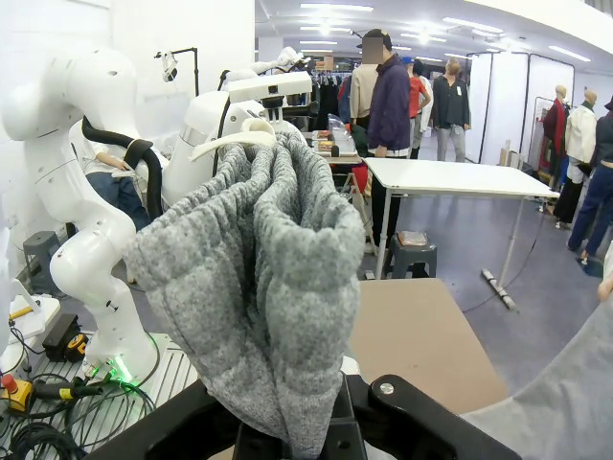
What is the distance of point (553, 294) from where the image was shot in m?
2.155

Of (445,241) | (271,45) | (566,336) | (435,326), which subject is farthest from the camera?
(271,45)

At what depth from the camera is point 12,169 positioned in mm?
2137

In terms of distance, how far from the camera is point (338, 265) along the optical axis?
65 mm

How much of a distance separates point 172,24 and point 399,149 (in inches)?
113.41

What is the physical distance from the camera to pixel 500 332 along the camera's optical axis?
6.157 feet

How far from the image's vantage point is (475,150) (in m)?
5.642

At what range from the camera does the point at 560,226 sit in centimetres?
316.0

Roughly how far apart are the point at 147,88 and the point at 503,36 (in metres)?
5.471

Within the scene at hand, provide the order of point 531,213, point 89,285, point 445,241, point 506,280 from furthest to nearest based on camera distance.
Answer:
point 531,213, point 445,241, point 506,280, point 89,285

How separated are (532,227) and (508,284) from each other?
1350 mm

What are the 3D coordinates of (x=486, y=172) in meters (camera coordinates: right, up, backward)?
(1.147, 0.430, -1.998)

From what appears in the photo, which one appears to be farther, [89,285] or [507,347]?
[507,347]

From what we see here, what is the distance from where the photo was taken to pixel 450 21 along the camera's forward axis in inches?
172.93

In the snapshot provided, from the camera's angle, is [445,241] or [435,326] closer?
[435,326]

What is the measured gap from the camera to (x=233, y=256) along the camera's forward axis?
0.081 m

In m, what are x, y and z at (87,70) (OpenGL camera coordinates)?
(-0.390, 0.302, -0.478)

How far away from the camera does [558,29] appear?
299.1cm

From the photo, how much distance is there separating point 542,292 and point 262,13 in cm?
539.3

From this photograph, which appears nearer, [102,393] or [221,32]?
[102,393]

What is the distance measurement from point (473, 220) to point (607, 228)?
1.483 meters

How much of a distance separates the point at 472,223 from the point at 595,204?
133.3cm

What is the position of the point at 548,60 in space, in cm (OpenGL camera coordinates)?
(369.2, 274.2, -387.4)
